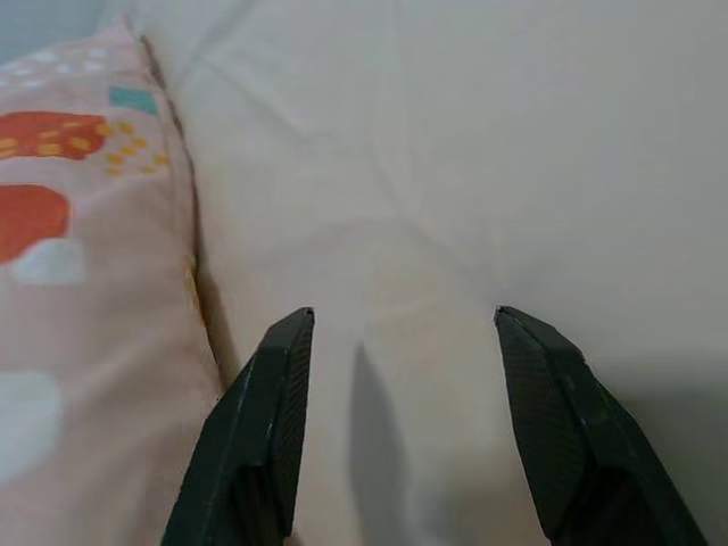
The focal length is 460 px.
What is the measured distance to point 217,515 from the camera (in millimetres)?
61

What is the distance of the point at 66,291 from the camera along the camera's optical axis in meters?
0.166

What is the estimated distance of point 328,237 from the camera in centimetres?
17.3

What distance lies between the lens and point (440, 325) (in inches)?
5.14

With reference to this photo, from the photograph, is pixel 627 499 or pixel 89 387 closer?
pixel 627 499

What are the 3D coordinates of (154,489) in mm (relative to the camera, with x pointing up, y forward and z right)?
(-67, 138, -64)

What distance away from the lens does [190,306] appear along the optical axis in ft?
0.689

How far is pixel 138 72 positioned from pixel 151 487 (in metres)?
0.299

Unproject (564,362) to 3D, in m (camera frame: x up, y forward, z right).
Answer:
(-0.017, 0.081, 0.035)

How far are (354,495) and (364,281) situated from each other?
0.065 m

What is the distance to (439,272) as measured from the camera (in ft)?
0.444

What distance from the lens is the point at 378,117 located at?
172mm

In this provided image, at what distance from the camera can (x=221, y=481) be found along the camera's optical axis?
0.212 feet

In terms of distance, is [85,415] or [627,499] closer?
[627,499]

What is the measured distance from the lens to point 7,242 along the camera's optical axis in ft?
0.581

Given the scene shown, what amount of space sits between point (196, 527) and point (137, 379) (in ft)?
0.372

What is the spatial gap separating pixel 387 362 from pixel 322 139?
0.102 m

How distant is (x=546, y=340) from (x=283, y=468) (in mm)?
53

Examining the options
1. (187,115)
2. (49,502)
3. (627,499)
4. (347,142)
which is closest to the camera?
(627,499)

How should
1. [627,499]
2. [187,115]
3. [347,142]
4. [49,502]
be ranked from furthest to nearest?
[187,115] > [347,142] > [49,502] > [627,499]

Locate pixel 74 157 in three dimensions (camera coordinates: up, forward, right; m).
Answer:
(0.056, 0.232, -0.148)

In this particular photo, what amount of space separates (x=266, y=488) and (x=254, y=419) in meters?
0.011

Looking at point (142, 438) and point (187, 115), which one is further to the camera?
point (187, 115)
